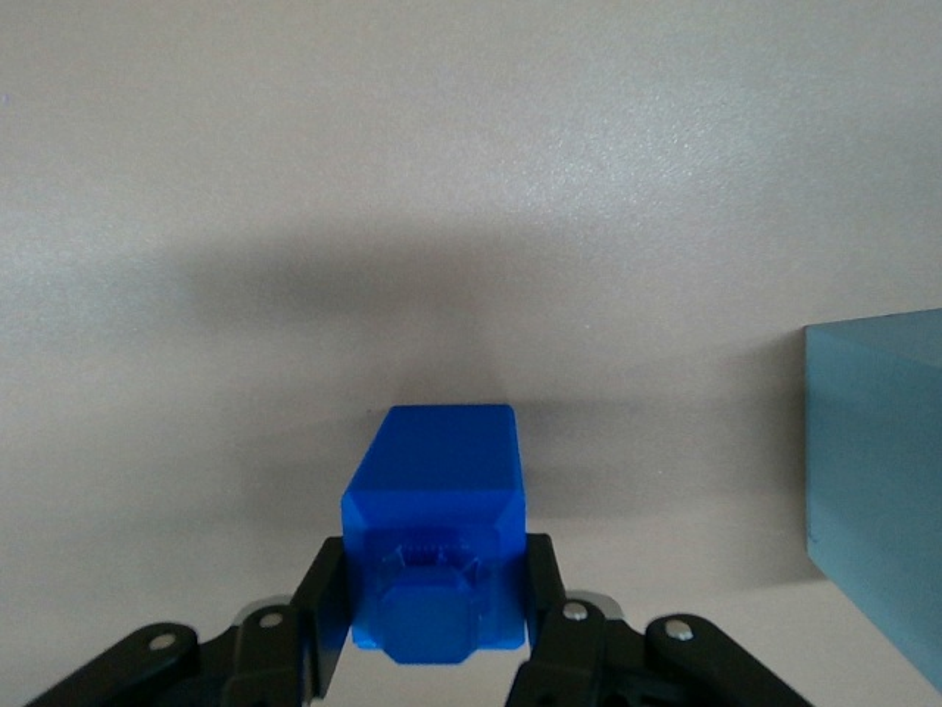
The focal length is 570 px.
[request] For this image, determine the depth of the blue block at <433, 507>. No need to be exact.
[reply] 14 cm.
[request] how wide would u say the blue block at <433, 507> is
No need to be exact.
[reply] 4 cm.
